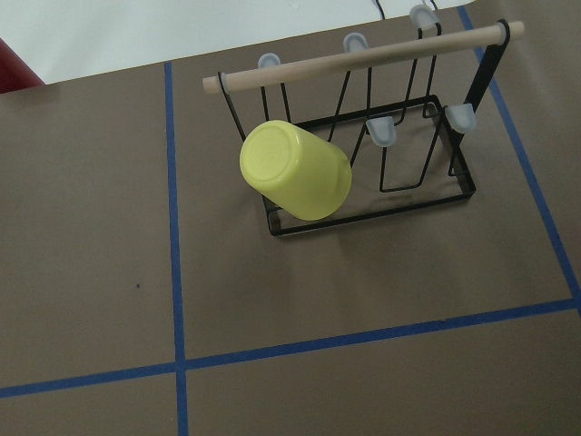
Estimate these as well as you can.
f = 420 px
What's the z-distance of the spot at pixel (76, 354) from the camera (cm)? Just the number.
44.9
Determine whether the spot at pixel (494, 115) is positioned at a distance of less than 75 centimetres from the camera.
Yep.
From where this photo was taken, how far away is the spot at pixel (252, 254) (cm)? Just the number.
46.7
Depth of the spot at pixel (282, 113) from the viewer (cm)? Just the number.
53.0
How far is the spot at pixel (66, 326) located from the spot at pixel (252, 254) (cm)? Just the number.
21.8
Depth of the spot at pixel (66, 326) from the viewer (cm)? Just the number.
46.2
